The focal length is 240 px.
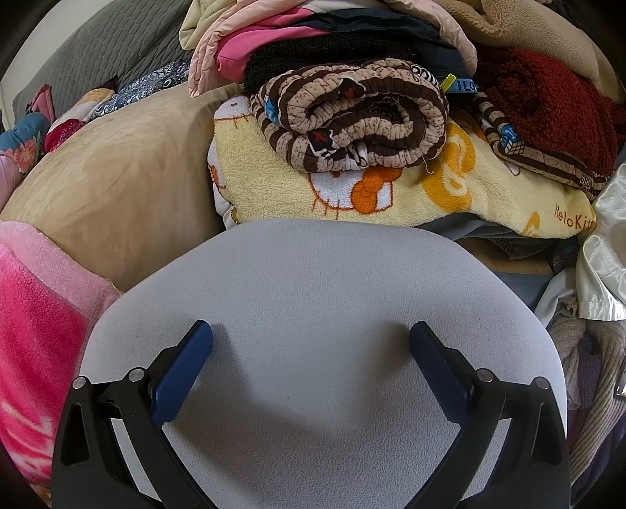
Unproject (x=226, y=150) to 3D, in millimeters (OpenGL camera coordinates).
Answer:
(-89, 112, -224)

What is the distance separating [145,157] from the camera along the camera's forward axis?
20.1 cm

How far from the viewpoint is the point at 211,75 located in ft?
0.723

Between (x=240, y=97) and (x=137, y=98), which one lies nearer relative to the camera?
(x=240, y=97)

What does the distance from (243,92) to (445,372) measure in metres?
0.358

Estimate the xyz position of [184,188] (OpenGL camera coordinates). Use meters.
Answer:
(-0.142, 0.077, -0.235)

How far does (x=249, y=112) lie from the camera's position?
0.741ft

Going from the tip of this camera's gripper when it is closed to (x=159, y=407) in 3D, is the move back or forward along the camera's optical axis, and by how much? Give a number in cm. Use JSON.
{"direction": "back", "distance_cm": 7.4}

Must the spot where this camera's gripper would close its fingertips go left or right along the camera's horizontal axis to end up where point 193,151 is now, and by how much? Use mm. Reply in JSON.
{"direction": "left", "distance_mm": 145}

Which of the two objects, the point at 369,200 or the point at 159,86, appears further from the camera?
the point at 159,86

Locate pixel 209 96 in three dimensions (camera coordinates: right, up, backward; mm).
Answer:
(-174, 276, -315)

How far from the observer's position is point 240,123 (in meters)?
0.223

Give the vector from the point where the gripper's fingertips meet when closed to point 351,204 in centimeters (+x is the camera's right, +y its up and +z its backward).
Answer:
(3.4, 8.2, -7.2)

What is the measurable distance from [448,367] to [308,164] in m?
0.168

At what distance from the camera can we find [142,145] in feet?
0.665

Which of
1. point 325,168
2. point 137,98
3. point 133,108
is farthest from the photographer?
point 137,98

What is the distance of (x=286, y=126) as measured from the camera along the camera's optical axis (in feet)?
0.536

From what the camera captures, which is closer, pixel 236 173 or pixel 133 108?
pixel 236 173

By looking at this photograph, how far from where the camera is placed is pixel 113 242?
0.170 metres

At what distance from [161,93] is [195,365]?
575 millimetres

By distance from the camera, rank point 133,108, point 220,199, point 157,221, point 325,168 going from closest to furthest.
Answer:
1. point 325,168
2. point 157,221
3. point 220,199
4. point 133,108

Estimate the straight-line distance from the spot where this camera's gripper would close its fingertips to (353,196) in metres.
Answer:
0.120

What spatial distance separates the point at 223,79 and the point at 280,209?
21.4 cm

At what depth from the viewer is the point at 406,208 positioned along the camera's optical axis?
0.627 ft

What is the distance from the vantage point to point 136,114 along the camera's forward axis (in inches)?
10.26

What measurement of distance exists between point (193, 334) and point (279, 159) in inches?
6.83
